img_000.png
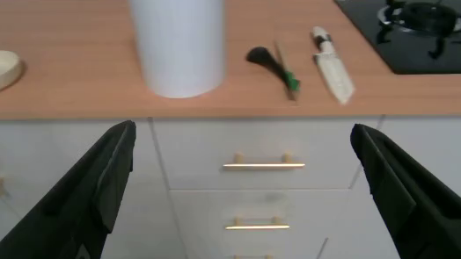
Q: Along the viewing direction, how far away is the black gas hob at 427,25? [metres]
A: Roughly 0.632m
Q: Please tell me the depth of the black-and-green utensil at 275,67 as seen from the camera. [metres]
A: Roughly 0.504m
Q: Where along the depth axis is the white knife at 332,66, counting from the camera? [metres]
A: Roughly 0.516m
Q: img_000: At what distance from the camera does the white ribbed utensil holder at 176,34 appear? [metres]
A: Roughly 0.386m
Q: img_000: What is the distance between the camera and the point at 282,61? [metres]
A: Roughly 0.529m
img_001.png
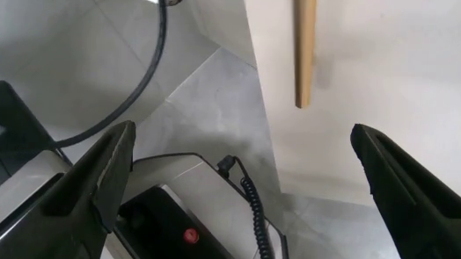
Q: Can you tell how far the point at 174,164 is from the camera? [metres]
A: Roughly 0.712m
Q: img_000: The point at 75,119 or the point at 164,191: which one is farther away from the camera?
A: The point at 164,191
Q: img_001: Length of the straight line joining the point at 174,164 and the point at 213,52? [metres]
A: Roughly 0.424m
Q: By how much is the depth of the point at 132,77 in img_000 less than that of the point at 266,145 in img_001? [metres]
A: 0.327m
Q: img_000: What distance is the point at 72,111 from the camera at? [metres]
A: Roughly 0.432m
